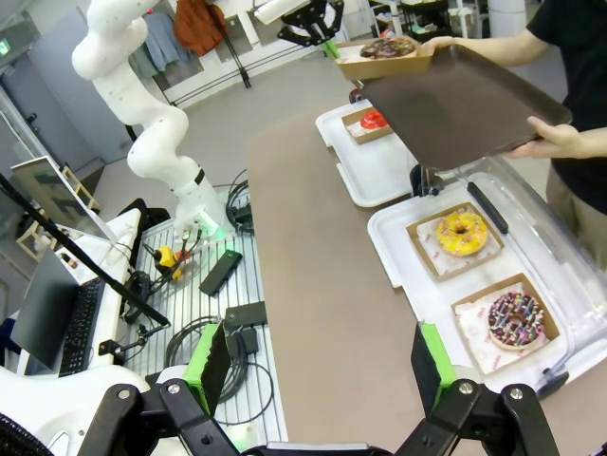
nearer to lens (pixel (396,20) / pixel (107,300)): pixel (107,300)
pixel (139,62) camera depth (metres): 3.57
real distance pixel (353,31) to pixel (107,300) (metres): 4.22
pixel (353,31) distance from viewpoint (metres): 3.84
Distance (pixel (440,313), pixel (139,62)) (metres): 4.43
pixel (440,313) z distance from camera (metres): 0.52
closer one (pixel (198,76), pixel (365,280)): pixel (365,280)
